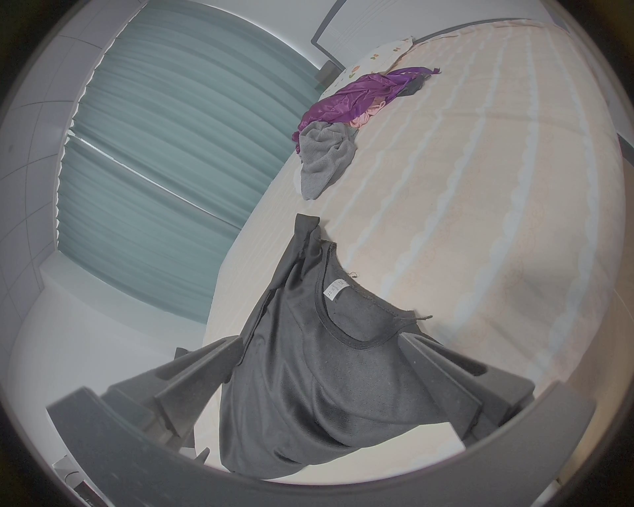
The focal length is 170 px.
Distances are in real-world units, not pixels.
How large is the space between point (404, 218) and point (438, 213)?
42mm

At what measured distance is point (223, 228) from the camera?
1.571 meters

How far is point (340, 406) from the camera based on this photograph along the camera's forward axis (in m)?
0.128

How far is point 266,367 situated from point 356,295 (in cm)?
20.2

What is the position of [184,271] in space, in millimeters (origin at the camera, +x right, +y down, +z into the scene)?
(-1508, 197, 1657)

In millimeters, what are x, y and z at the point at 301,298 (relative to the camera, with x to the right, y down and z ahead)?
(-23, 67, 252)

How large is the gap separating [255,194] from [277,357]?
5.048 ft

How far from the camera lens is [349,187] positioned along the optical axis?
0.314 m

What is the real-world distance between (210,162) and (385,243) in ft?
5.384

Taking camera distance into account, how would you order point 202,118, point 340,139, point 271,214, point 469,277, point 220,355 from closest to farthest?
point 220,355, point 469,277, point 340,139, point 271,214, point 202,118

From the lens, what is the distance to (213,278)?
182.5 cm

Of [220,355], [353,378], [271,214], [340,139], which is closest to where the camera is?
[220,355]

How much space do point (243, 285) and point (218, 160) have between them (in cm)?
129.0

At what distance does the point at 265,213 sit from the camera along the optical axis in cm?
81.5

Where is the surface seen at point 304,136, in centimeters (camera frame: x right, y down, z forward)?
(-2.9, -28.4, 36.5)

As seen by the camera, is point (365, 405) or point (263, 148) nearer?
point (365, 405)

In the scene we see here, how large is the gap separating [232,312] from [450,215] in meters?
0.647

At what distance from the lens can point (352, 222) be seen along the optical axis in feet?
0.874

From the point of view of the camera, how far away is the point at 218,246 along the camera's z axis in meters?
1.645

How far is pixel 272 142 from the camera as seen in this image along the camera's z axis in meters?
1.318

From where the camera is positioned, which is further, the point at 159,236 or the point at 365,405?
the point at 159,236

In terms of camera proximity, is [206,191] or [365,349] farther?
[206,191]

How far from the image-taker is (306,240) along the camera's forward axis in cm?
30.7
